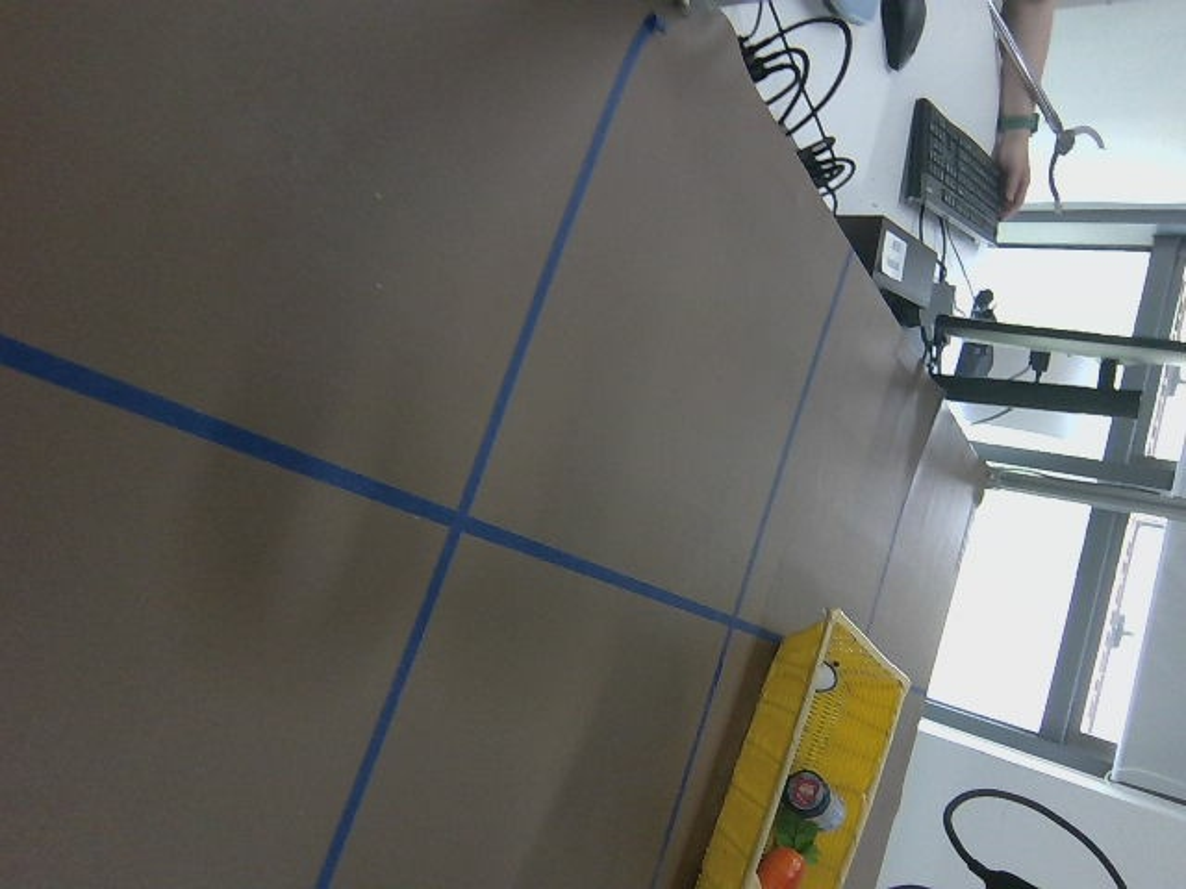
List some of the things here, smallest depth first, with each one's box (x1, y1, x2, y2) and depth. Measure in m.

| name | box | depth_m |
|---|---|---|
| yellow plastic basket | [697, 609, 908, 889] | 1.026 |
| black power supply box | [836, 215, 938, 326] | 1.100 |
| black keyboard | [902, 98, 1001, 244] | 1.290 |

